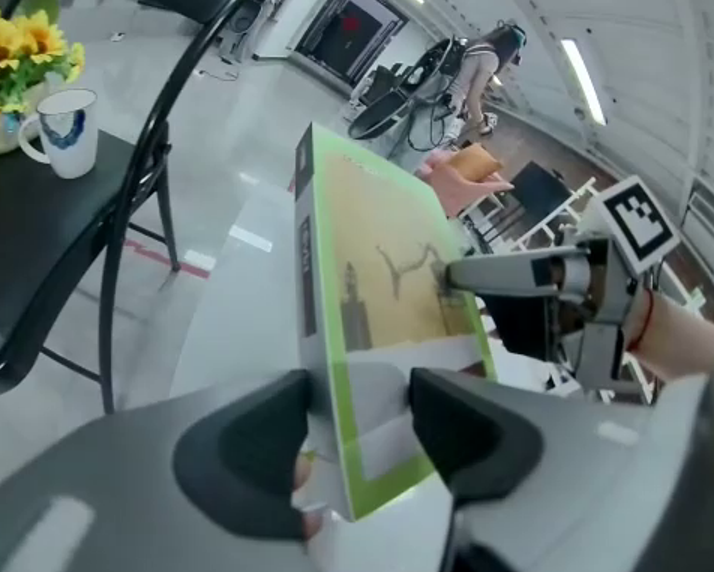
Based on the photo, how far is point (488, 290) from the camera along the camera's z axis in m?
0.154

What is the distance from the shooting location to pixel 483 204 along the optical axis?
3912 millimetres

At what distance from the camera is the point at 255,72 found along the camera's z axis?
1.934m

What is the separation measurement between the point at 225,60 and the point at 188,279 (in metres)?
2.928

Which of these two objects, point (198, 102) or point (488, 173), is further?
point (488, 173)

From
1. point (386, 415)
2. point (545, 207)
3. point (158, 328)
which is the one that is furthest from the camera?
point (545, 207)

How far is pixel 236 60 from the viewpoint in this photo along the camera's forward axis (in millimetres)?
1812

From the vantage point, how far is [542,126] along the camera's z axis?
10.227 ft

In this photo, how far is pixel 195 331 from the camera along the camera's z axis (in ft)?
0.608

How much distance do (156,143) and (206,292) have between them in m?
0.195

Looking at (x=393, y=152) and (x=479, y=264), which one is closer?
(x=479, y=264)

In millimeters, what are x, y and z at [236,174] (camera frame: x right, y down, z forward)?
(-601, -535, 951)

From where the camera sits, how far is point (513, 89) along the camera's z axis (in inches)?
124.68

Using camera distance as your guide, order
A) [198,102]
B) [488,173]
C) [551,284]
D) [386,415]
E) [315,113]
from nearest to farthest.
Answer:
[386,415] → [551,284] → [198,102] → [488,173] → [315,113]

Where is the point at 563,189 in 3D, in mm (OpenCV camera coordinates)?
(3166, -1355, 2536)

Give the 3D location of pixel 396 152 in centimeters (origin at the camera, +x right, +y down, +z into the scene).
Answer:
(27.7, -90.9, 137.2)

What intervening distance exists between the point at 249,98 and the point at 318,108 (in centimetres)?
126.9

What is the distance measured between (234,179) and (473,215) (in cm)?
438.2

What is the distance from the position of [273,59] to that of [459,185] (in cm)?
442.5

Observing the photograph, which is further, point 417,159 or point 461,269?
point 417,159

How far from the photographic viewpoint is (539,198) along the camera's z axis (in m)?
2.852

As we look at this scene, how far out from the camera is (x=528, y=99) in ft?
10.398

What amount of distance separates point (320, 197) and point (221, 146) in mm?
1329
